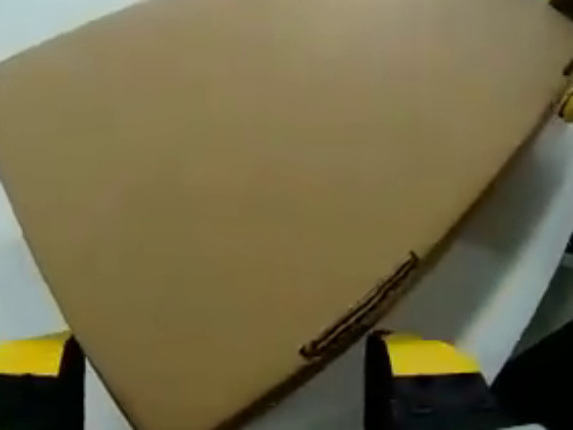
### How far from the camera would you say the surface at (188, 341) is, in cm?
around 9.3 cm

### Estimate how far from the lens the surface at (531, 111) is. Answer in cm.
around 15.3 cm

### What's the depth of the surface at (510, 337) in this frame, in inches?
around 7.9 in

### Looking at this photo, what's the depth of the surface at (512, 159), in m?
around 0.141 m

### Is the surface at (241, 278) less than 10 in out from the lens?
yes

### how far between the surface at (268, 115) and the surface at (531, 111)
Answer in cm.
around 10.9 cm

